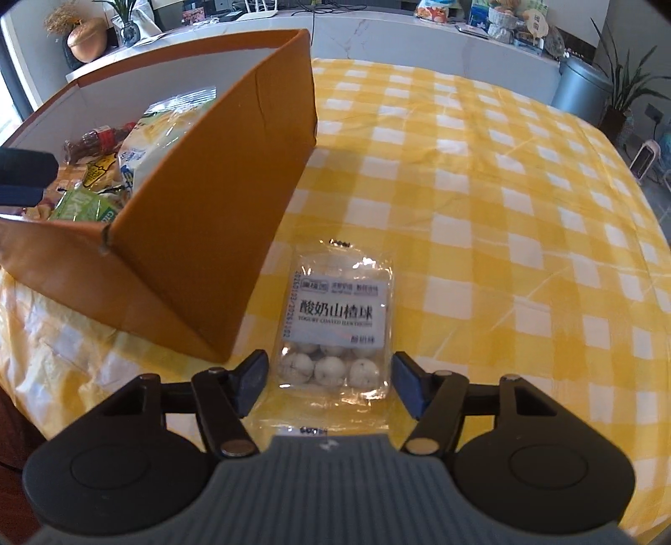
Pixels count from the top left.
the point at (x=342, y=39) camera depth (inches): 43
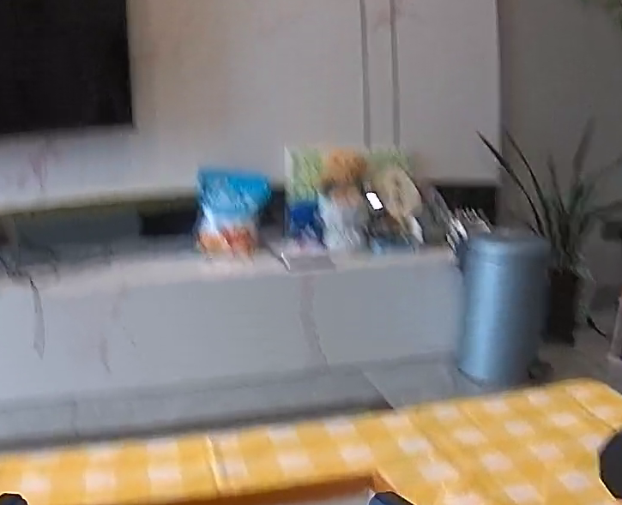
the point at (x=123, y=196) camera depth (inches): 68
